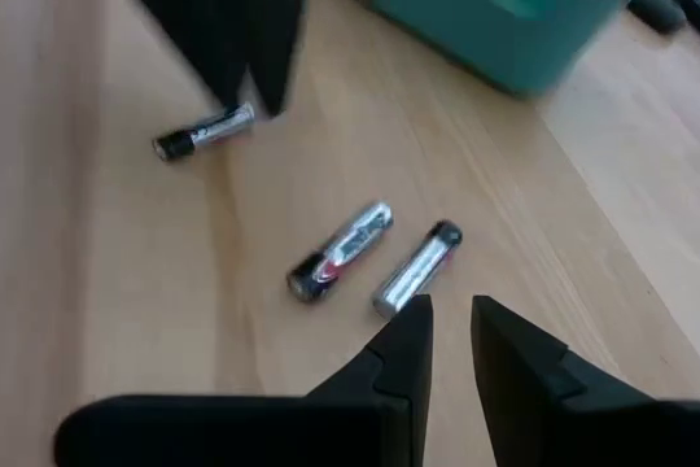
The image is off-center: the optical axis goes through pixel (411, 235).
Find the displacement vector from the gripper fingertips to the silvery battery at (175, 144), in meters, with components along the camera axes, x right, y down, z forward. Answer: (-0.109, -0.056, 0.062)
